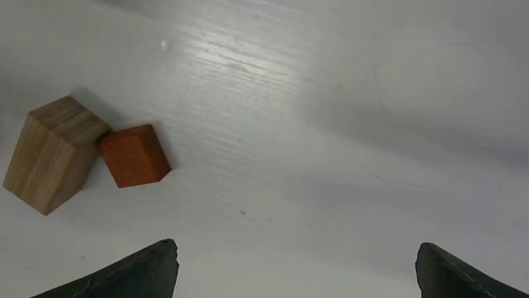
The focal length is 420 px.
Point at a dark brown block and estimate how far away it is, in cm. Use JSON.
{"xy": [132, 152], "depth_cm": 22.7}
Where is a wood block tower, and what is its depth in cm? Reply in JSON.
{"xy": [57, 152], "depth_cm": 21.8}
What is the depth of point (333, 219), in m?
0.240
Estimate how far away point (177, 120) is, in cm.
22.7
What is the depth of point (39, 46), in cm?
22.2
